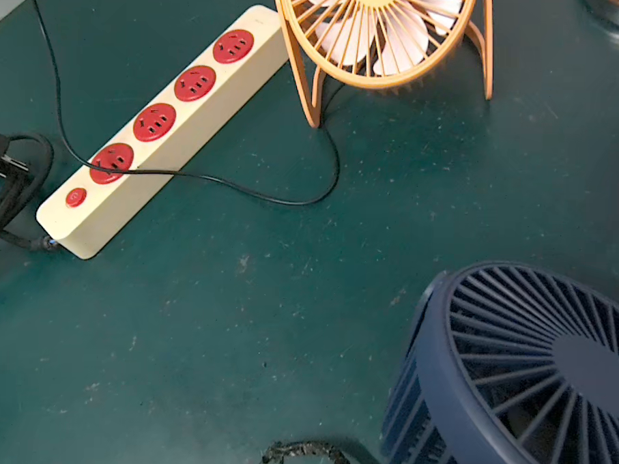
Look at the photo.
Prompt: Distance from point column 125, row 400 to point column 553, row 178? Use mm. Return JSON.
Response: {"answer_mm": 321}

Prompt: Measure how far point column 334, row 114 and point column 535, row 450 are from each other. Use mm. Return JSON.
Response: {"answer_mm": 305}

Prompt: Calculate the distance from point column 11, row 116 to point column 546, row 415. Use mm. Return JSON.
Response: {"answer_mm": 564}

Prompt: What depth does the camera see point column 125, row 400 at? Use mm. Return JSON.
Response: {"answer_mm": 312}

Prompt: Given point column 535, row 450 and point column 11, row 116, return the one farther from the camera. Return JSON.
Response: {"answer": "point column 11, row 116"}

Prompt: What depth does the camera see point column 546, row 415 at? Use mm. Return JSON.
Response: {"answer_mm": 147}

